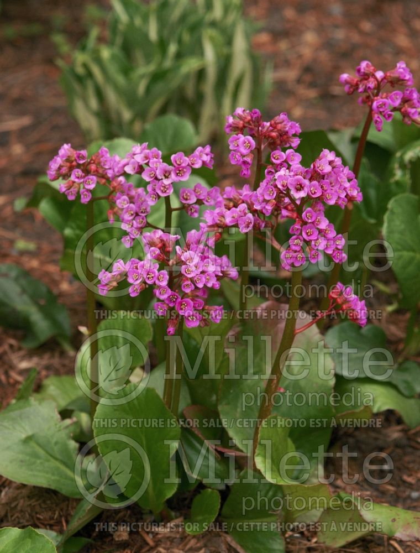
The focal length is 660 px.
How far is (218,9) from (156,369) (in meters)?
2.81

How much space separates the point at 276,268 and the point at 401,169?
66 cm

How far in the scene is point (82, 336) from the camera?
2930 millimetres

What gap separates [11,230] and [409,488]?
2517 mm

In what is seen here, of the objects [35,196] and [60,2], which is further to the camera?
[60,2]

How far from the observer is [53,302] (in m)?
2.87

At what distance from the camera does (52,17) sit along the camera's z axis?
17.6 ft

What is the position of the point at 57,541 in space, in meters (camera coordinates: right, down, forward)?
(-0.48, 0.83, 2.05)

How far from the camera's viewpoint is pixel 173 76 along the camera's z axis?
3590mm

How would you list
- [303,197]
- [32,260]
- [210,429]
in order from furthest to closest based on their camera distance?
[32,260] → [210,429] → [303,197]

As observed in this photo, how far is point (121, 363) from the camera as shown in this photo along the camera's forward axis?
214cm

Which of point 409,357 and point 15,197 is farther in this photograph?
point 15,197

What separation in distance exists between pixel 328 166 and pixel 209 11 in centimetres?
290

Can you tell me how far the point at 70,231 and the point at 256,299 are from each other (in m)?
0.73

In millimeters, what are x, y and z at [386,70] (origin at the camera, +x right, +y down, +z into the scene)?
(1266, -1480, 4727)

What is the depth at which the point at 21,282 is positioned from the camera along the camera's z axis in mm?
2859

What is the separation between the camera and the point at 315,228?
1577 millimetres

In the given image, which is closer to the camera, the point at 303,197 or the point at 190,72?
the point at 303,197

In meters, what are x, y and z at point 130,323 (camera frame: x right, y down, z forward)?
(-0.25, 0.15, 2.07)

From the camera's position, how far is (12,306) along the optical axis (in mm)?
2805

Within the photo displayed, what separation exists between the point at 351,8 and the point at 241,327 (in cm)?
421

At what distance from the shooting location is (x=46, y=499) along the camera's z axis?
7.40 feet

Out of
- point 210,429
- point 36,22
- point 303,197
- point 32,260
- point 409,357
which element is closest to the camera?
point 303,197
